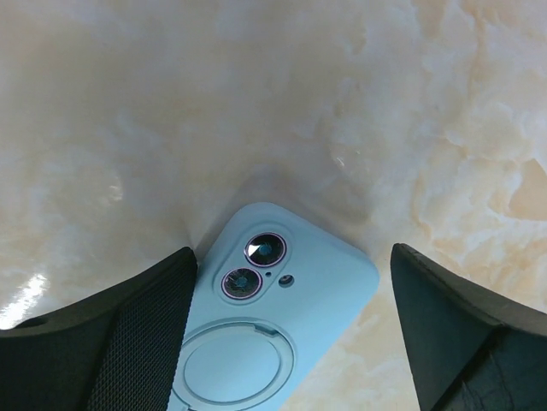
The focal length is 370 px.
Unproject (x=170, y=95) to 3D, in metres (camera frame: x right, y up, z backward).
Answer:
(-0.035, 0.037, -0.128)

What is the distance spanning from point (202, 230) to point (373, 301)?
3.69 inches

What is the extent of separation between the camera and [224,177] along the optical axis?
0.470 ft

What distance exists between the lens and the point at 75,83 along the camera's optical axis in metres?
0.121

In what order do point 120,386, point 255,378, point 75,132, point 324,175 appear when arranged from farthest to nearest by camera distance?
point 255,378 > point 324,175 > point 75,132 > point 120,386

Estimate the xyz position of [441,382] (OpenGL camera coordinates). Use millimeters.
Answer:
(45, -48, -96)

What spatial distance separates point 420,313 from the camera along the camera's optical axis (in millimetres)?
112

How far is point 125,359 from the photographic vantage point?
0.087m

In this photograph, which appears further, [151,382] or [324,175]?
[324,175]

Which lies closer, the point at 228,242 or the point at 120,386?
the point at 120,386

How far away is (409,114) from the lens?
14.6 centimetres

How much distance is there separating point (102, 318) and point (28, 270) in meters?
0.088

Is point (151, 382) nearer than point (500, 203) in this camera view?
Yes

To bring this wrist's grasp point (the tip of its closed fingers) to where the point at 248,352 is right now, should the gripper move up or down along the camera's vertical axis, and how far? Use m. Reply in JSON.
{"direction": "down", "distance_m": 0.046}

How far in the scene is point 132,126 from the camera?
130 millimetres

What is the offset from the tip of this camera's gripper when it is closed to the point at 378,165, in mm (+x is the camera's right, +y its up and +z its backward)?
(35, 36, -4)

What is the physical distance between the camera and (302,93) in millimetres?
135

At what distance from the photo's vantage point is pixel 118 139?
13.1cm

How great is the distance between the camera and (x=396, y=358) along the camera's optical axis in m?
0.206

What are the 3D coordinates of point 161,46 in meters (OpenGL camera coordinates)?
(-0.036, 0.051, -0.121)

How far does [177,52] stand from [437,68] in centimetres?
9.7

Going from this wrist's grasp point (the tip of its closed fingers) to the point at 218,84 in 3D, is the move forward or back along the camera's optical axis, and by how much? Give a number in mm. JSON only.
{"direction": "back", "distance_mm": 20}

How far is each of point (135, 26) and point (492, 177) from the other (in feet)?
0.522

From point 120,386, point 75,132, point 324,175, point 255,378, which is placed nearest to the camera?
point 120,386

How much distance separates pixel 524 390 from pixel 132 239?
0.132 m

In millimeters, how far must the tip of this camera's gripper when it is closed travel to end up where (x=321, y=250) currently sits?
12

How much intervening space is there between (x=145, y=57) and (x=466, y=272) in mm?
178
